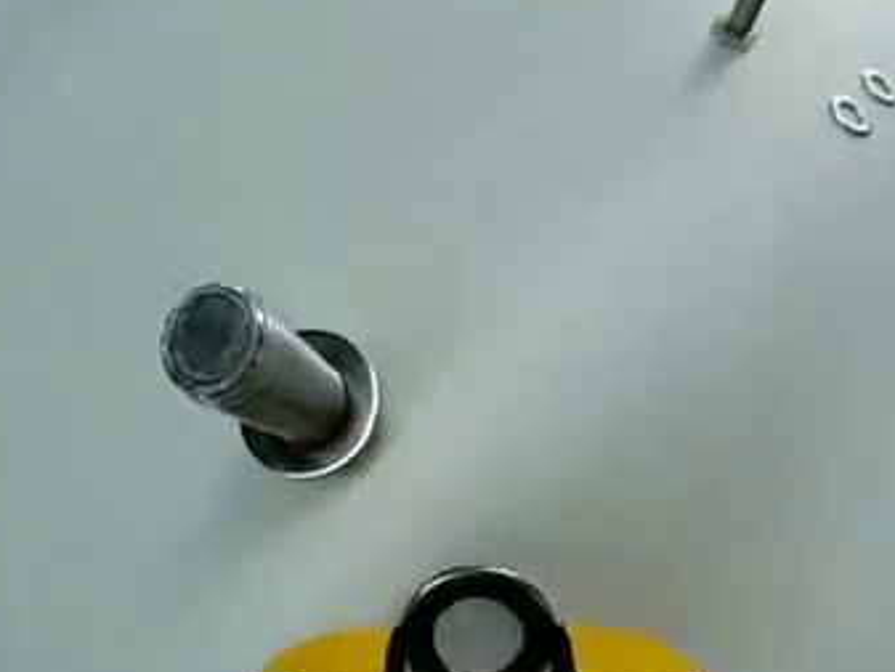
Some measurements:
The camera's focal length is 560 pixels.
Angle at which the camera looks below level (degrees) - 73 deg
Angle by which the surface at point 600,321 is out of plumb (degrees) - 90 deg
